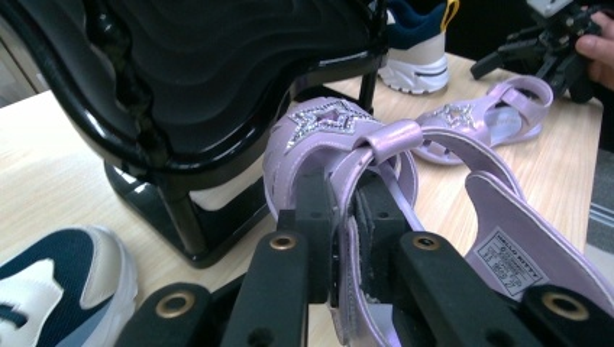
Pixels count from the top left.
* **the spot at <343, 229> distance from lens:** 3.5 inches
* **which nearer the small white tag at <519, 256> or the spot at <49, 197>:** the small white tag at <519, 256>
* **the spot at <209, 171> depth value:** 7.0 inches
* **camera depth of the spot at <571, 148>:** 14.2 inches
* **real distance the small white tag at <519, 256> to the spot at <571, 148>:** 13.7 inches
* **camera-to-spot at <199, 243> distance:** 9.0 inches
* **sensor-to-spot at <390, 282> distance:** 3.2 inches
